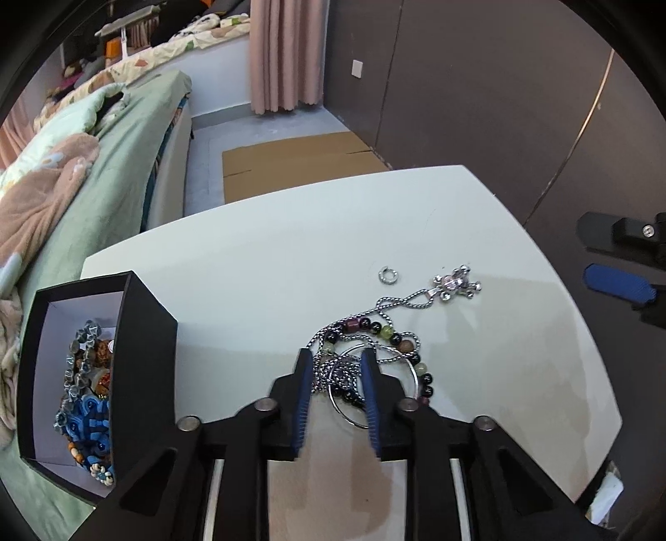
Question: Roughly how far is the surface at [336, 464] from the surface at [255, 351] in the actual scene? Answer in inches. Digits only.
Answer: 3.0

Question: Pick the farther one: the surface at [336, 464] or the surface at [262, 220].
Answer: surface at [262, 220]

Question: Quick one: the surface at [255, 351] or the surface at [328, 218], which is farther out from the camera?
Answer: surface at [328, 218]

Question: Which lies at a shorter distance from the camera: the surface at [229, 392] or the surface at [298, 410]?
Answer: surface at [298, 410]

